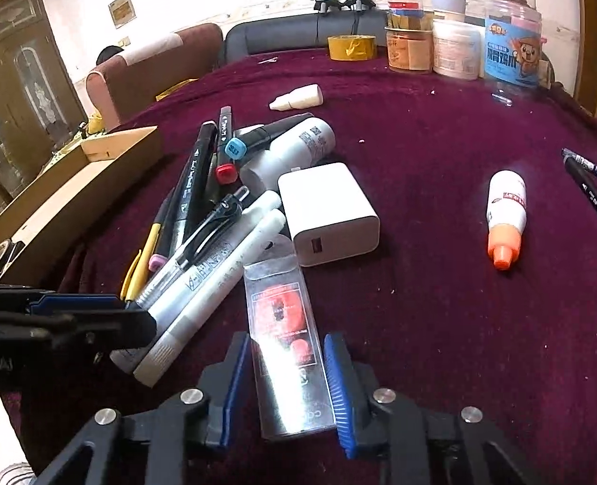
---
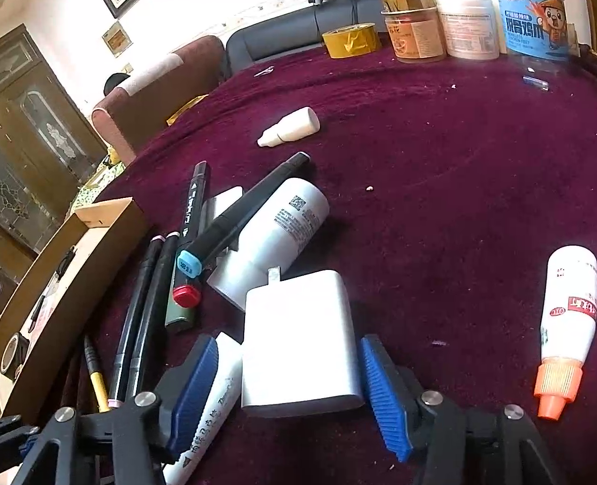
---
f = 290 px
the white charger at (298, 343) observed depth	10.8 centimeters
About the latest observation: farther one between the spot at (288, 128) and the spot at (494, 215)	the spot at (288, 128)
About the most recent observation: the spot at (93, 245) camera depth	30.8 centimeters
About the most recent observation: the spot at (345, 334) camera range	10.5 centimeters
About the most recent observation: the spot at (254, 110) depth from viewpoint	39.5 centimeters
